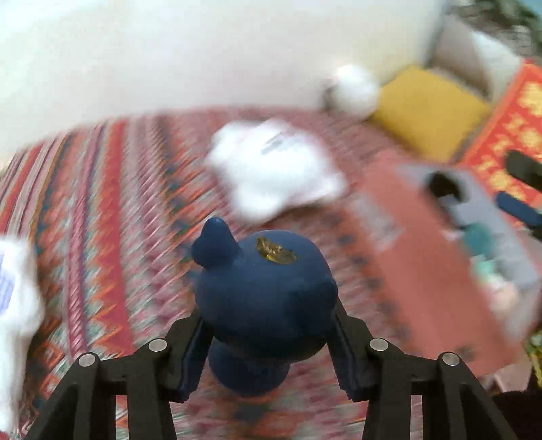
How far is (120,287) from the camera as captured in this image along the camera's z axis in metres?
0.215

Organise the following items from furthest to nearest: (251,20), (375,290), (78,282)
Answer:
(251,20) > (375,290) > (78,282)

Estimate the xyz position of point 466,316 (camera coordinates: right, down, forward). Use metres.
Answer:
(0.192, 0.086, 0.185)

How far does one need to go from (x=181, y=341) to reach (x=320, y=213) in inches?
11.77

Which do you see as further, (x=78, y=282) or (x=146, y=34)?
(x=146, y=34)

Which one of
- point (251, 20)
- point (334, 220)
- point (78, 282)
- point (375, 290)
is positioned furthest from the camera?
point (251, 20)

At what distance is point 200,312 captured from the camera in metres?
0.085

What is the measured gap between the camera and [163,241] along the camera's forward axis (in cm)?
26.5

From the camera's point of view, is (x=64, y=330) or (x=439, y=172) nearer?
(x=64, y=330)

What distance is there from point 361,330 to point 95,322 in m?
0.229

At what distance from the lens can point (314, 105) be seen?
0.707 meters

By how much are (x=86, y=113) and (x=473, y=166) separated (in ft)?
3.640

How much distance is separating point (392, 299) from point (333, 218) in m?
0.138

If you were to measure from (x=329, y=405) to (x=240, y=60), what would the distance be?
687 mm

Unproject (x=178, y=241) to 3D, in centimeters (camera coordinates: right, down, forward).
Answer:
(-10.4, 1.3, 26.9)

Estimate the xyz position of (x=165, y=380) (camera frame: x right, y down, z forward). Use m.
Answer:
(-0.030, 0.043, 0.058)

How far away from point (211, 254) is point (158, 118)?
0.473m

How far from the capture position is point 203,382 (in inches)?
7.11

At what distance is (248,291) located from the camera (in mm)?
73

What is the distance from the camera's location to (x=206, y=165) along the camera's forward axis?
0.365 meters

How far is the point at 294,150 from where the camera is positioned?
26.7 cm

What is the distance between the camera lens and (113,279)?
219mm
